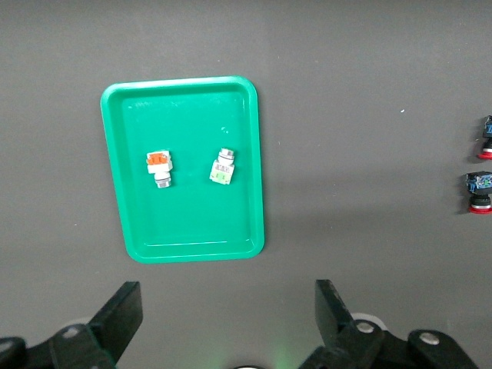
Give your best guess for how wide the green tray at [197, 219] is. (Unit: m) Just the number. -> 0.261
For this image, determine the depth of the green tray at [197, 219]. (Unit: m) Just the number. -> 0.580
